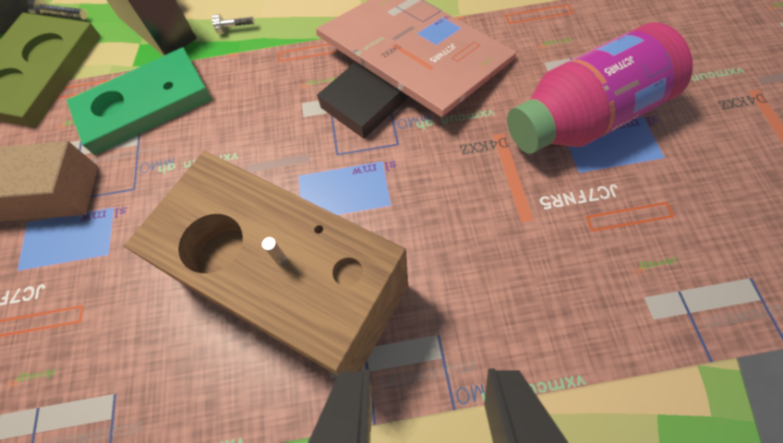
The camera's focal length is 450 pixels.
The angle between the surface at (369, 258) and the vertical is 90 degrees.
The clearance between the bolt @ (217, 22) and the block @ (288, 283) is 0.153 metres.
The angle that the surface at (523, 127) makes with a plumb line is 0 degrees.
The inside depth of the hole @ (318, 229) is 0.007 metres.
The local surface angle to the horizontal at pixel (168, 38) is 90 degrees.
